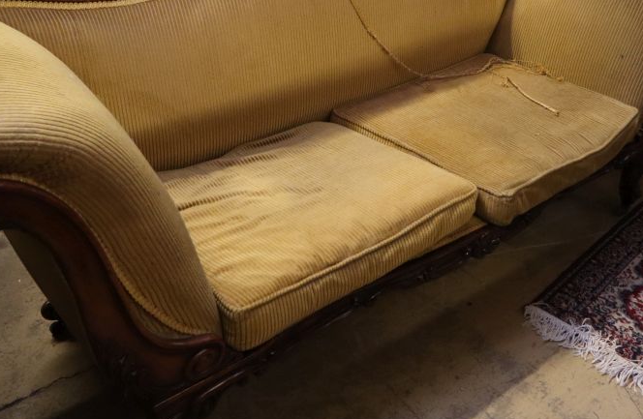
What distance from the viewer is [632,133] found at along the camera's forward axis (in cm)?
188

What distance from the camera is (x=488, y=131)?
5.58 ft

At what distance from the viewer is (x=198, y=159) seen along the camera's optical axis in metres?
1.55

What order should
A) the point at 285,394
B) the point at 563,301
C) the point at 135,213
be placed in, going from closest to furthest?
1. the point at 135,213
2. the point at 285,394
3. the point at 563,301

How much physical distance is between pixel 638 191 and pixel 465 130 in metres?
0.78

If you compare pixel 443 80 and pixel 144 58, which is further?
pixel 443 80

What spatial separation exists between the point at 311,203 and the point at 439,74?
2.69 ft

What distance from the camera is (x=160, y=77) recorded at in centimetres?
142

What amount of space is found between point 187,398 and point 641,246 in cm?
141

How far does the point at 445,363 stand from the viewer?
1.60 metres

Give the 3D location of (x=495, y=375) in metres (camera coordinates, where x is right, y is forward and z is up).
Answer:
(0.39, 1.58, -0.37)

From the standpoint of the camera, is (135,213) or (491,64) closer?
(135,213)

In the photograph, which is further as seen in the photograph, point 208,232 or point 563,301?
point 563,301

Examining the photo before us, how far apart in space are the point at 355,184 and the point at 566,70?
94 cm

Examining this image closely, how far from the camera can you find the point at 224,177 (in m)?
1.46

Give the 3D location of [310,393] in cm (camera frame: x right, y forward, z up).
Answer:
(-3, 151, -39)

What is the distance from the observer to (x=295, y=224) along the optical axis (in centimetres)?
131

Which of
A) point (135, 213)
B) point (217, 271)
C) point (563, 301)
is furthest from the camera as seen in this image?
point (563, 301)

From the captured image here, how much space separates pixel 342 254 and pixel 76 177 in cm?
57

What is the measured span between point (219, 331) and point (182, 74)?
588 millimetres

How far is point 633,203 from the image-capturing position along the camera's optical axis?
2.18 m

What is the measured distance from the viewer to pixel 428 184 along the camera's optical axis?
146 cm

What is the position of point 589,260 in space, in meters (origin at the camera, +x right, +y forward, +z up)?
(0.73, 1.93, -0.14)
